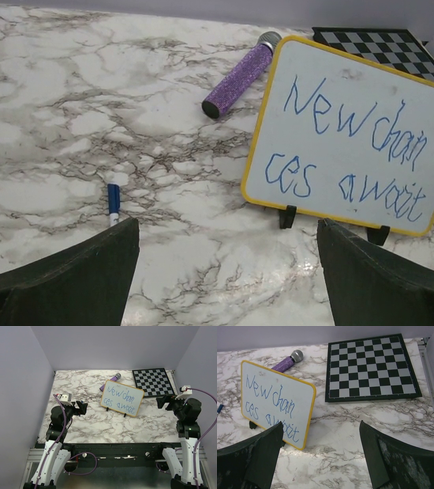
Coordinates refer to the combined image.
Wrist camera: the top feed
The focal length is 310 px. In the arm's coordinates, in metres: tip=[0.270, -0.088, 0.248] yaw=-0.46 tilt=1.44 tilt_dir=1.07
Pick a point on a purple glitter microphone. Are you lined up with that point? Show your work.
Purple glitter microphone: pixel (238, 81)
Going straight down, the gripper lands at: (177, 312)
Offset right in the picture ≈ 0.056 m
Offset up in the picture ≈ 0.348 m
Picture right, in the arm's axes = (cos(yaw), sin(yaw)) = (cos(-0.46), sin(-0.46)) = (0.896, -0.444)
Picture up, in the arm's axes = (-sin(yaw), cos(yaw)) = (0.444, 0.896)
Move = offset right * picture right + offset up * picture up = 0.056 * (0.896, -0.444) + 0.348 * (0.444, 0.896) = (0.205, 0.287) m
Goal = tip + move = (0.270, -0.088) + (0.205, 0.287) = (0.475, 0.199) m
Length of the move = sqrt(0.205^2 + 0.287^2) = 0.353 m
Lined up (within 0.02 m)? 0.353 >= 0.02, so no
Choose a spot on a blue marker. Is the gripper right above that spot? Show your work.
Blue marker: pixel (113, 204)
Going straight down, the gripper lands at: (177, 312)
Offset right in the picture ≈ -0.090 m
Offset up in the picture ≈ 0.115 m
Picture right, in the arm's axes = (cos(yaw), sin(yaw)) = (cos(-0.46), sin(-0.46)) = (0.896, -0.444)
Picture up, in the arm's axes = (-sin(yaw), cos(yaw)) = (0.444, 0.896)
Move = offset right * picture right + offset up * picture up = -0.090 * (0.896, -0.444) + 0.115 * (0.444, 0.896) = (-0.030, 0.143) m
Goal = tip + move = (0.270, -0.088) + (-0.030, 0.143) = (0.240, 0.055) m
Length of the move = sqrt((-0.030)^2 + 0.143^2) = 0.146 m
Lined up (within 0.02 m)? 0.146 >= 0.02, so no
